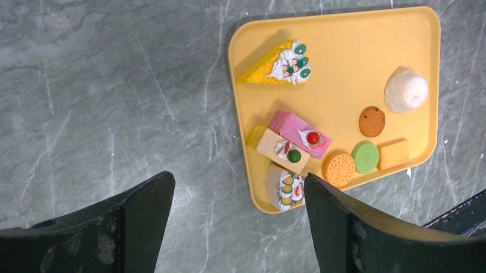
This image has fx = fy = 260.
Is the pink cake seen at (287,125) or the yellow tray seen at (361,43) located farther from the gripper's fingertips? Answer in JSON.
=> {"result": "yellow tray"}
With the yellow tray seen at (361,43) as reference, answer right or left: where is the yellow cake slice seen at (281,69) in the image? Answer in JSON.
=> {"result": "left"}
Where is the pink cake seen at (287,125) vertically in the frame compared to the yellow cake slice seen at (281,69), up or down? Answer in JSON.
=> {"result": "down"}
